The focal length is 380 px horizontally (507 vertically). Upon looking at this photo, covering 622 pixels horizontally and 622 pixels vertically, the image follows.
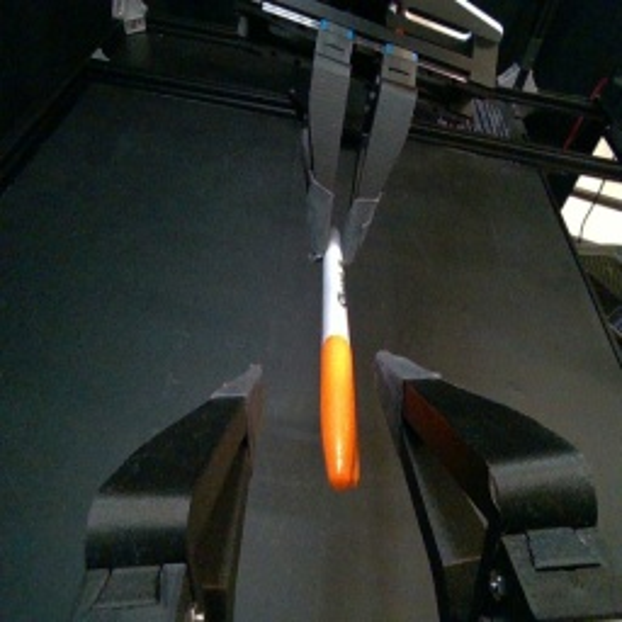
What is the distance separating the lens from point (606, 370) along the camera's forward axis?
16.41 inches

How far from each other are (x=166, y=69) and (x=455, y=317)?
1.765ft

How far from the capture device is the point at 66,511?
0.280 meters

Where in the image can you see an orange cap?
[338,419]

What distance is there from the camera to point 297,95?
0.588m

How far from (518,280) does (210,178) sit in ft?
1.325

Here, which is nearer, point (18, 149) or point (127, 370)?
point (127, 370)

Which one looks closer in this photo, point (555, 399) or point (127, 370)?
point (127, 370)

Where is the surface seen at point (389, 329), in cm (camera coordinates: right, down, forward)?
(8.4, 1.1, 40.6)

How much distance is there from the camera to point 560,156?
0.625 meters

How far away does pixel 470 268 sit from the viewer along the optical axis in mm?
471

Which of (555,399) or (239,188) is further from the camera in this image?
(239,188)

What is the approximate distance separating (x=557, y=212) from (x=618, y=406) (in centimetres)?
25.6

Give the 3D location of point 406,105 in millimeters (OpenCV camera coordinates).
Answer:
(46, -76, 182)

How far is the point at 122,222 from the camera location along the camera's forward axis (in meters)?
0.434

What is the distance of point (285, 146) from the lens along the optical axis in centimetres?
55.0

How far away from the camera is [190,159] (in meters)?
0.508

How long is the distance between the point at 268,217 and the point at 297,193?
0.055m
